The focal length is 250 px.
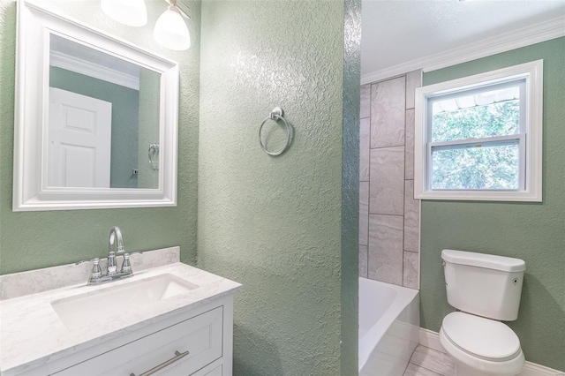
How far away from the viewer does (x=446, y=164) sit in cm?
213

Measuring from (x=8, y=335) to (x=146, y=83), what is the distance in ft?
3.59

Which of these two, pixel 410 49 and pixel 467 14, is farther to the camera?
pixel 410 49

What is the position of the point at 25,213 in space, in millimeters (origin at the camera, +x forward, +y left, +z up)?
(941, 966, -94)

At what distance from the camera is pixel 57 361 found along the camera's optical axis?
616mm

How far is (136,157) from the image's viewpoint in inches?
48.2

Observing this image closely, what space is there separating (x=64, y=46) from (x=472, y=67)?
257cm

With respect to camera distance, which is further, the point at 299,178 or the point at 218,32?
the point at 218,32

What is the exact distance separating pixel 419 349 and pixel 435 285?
547 mm

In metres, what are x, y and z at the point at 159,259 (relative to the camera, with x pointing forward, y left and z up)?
(1.29, 0.63, -0.37)

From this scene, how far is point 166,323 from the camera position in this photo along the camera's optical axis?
81 centimetres

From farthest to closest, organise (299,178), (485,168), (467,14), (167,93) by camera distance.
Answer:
(485,168) → (467,14) → (167,93) → (299,178)

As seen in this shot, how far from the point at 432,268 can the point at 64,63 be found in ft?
8.73

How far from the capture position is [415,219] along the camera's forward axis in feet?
7.06

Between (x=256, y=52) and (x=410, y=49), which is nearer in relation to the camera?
(x=256, y=52)

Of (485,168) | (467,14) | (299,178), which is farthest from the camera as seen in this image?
(485,168)

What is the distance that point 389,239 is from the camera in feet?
7.43

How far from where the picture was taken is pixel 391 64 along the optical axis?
87.4 inches

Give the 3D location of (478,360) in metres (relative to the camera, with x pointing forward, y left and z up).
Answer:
(1.38, -1.08, -0.95)

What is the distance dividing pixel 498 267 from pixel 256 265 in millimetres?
1664

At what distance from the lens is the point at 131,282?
1066 mm

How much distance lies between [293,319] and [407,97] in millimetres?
2070

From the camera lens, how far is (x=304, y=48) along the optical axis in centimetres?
100
